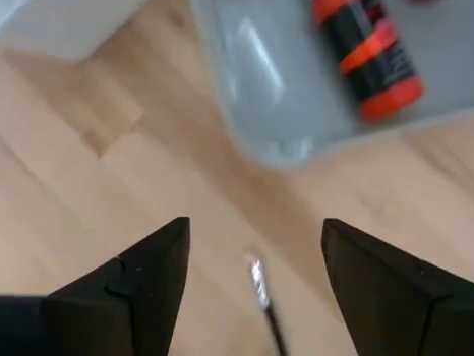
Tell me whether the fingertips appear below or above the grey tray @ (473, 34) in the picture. Below
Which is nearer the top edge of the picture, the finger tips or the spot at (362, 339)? The finger tips
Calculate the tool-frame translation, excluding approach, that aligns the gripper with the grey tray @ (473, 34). 13.8 cm right and 6.6 cm up
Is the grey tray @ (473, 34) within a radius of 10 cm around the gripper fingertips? No
